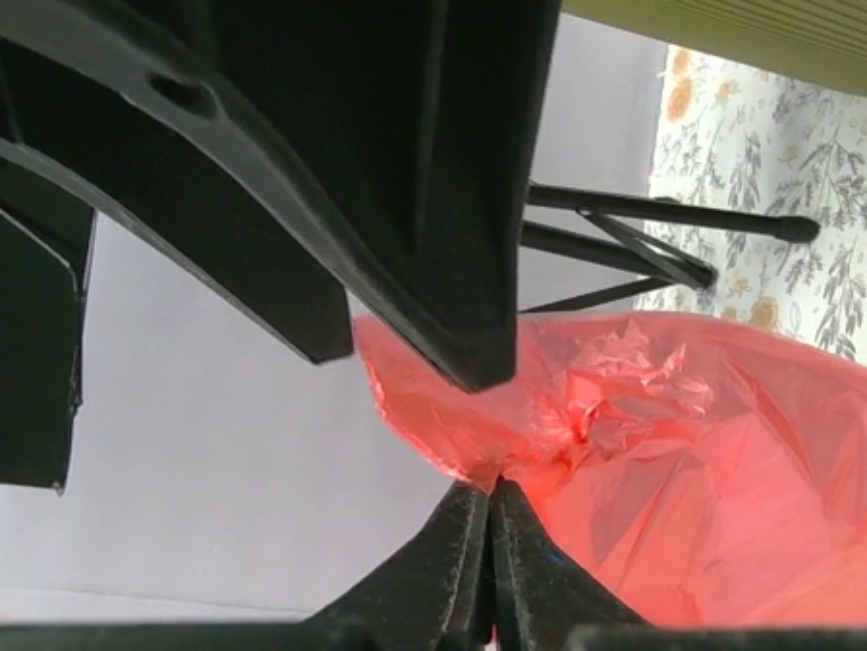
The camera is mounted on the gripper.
The red trash bag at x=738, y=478 sits 8 cm from the gripper's fingertips.
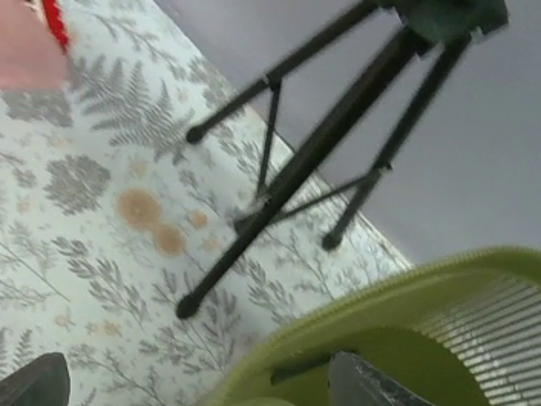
The olive-green trash bin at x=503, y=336 sits 25 cm from the gripper's fingertips.
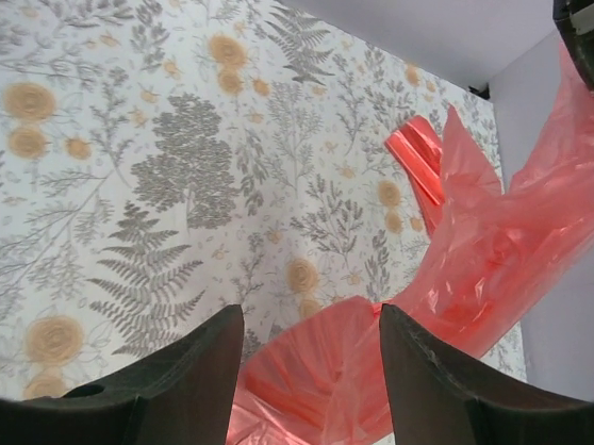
The red trash bag at x=310, y=393 sits 29 cm from the gripper's fingertips.
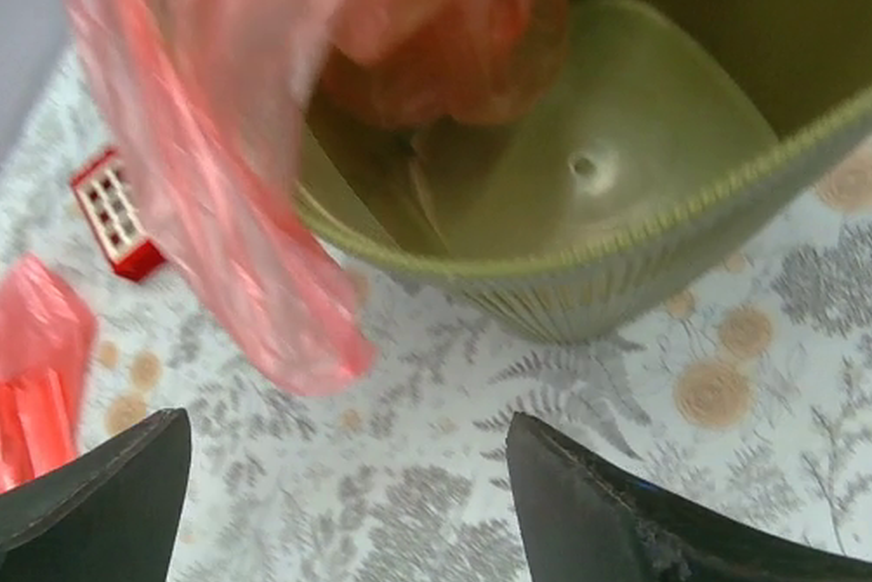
The small red box at x=99, y=188 sits 45 cm from the gripper's fingertips.
